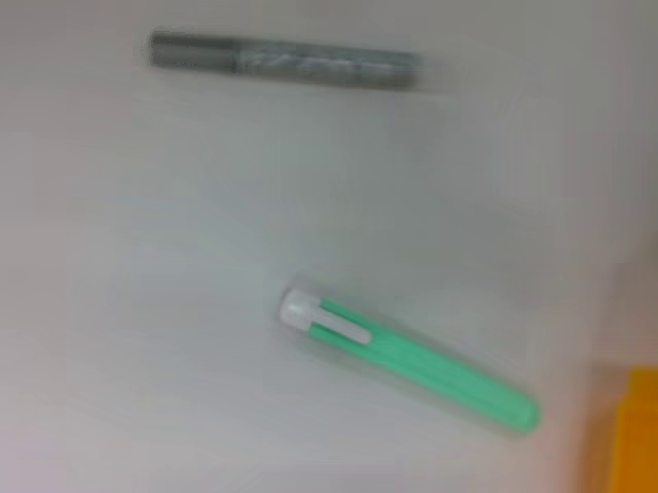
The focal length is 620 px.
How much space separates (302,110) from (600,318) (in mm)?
173

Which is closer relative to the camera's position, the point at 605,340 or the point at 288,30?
the point at 288,30

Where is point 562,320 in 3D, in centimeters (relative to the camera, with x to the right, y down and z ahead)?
(10.7, 3.4, 29.5)

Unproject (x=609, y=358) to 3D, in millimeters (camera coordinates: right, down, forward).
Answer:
(131, 53, 301)

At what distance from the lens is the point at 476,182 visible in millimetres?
287

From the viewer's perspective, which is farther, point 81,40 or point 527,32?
point 527,32

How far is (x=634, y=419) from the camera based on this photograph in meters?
0.26

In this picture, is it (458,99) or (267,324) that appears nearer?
(267,324)

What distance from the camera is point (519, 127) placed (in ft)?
0.97

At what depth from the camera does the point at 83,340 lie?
22.9cm

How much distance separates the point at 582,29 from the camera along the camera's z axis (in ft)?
1.02

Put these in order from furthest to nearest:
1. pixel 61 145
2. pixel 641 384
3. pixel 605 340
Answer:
pixel 605 340, pixel 641 384, pixel 61 145

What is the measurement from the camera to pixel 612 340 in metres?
0.30

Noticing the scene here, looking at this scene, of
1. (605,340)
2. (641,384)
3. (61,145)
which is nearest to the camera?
(61,145)

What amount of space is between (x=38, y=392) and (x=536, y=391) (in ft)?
0.68

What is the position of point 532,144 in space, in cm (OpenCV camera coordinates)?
(9.3, -4.9, 29.8)

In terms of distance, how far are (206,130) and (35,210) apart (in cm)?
6.9

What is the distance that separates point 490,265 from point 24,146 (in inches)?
7.78

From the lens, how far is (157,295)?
0.780 ft

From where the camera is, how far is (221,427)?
24.2 cm

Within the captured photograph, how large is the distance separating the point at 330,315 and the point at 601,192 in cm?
15.6

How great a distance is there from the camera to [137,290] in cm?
23.6
